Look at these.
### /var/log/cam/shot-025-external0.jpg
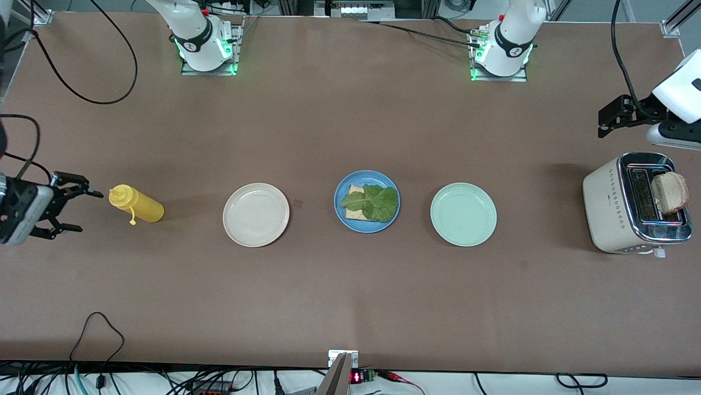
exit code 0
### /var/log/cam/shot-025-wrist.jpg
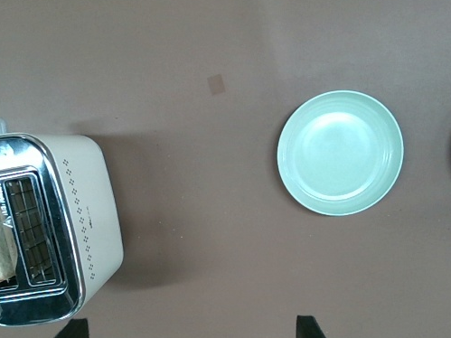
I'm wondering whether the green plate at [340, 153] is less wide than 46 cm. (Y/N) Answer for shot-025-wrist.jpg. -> Y.
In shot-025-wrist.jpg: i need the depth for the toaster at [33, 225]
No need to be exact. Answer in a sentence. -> From the lens, the toaster at [33, 225] is about 45 cm away.
